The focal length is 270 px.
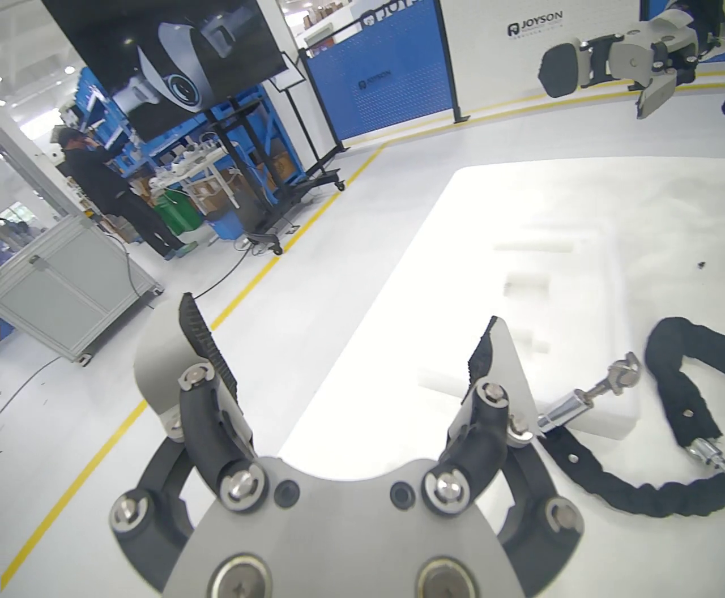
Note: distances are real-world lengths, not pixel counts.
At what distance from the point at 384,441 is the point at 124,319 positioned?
10.067 feet

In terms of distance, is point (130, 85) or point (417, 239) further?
point (130, 85)

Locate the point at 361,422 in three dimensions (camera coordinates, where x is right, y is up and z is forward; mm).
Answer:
(18, -144, 327)

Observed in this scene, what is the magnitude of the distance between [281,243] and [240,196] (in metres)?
0.482

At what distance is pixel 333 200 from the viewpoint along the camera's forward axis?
2522 millimetres

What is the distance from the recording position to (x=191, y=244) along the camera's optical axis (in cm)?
320.5

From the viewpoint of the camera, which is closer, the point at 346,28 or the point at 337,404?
the point at 337,404

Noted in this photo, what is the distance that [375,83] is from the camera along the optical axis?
282.3cm

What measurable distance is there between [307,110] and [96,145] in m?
2.309

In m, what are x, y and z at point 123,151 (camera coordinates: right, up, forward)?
(-3.307, 2.259, 3.791)

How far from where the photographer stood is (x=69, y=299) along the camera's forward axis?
6.651 ft

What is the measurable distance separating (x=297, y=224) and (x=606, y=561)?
2550mm

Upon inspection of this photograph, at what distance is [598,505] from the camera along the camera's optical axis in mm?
204

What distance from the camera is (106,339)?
7.612 feet

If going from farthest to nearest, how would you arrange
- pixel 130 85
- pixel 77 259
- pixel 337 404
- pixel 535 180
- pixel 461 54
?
pixel 461 54
pixel 77 259
pixel 130 85
pixel 535 180
pixel 337 404

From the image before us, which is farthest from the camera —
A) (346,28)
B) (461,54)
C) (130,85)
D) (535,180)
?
(346,28)

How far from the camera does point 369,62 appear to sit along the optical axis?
8.840 feet

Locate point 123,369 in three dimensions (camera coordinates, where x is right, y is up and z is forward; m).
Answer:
(-1.580, -0.465, 1.849)

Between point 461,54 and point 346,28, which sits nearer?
point 461,54

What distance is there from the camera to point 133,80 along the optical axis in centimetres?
141.7

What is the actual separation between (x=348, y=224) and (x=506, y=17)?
2.111m

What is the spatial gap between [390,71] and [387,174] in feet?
3.933

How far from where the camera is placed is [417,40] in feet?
7.740
